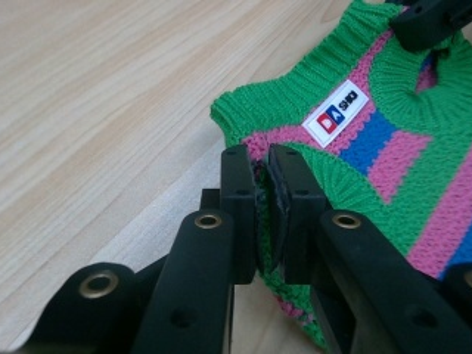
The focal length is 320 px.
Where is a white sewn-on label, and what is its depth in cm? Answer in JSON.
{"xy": [332, 115], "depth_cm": 14.2}
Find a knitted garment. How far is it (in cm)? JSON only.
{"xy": [434, 162], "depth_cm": 13.1}
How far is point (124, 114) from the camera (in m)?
0.16
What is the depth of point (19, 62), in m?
0.18
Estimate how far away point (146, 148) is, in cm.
15.4
